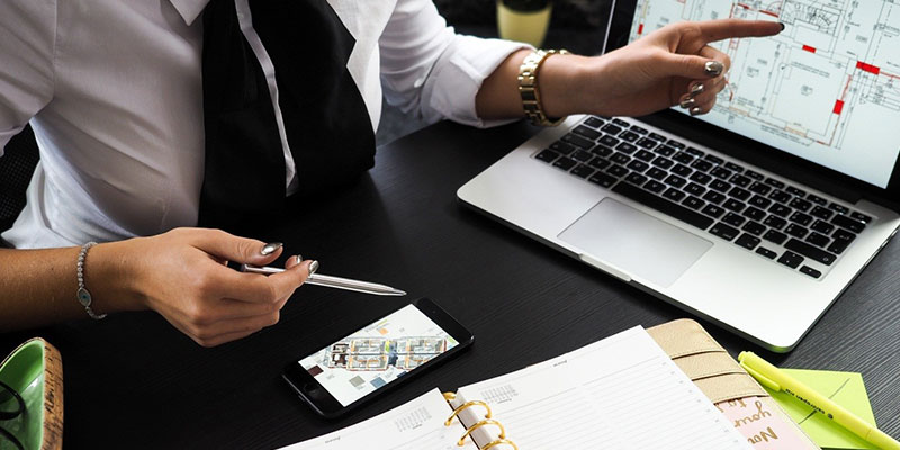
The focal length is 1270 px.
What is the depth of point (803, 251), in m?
0.97
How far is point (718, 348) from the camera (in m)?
0.89
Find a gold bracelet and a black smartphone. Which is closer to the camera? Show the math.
Gold bracelet: at (532, 87), depth ≈ 111.1 cm
Black smartphone: at (377, 357), depth ≈ 90.3 cm
Depths: 90.3 < 111.1
Answer: black smartphone
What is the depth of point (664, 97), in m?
1.09
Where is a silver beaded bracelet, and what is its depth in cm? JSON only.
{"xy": [81, 286], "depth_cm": 90.3}
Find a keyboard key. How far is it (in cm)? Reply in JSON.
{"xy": [664, 205], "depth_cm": 103.2}
